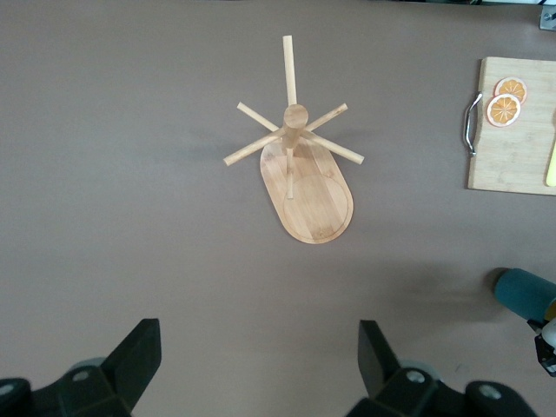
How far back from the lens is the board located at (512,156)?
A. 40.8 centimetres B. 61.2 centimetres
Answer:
B
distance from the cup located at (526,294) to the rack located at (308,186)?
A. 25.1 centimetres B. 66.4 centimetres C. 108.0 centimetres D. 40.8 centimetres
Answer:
D
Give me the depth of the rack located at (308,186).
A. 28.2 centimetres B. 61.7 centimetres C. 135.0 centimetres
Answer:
B
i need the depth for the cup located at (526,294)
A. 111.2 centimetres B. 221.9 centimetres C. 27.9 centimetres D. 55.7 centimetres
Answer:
D
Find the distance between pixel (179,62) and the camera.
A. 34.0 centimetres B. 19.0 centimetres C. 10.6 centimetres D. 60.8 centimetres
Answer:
D
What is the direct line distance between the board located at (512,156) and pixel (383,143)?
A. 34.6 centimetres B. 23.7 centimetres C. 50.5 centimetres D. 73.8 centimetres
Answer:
B
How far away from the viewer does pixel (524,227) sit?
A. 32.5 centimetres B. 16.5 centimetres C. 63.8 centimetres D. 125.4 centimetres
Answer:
C
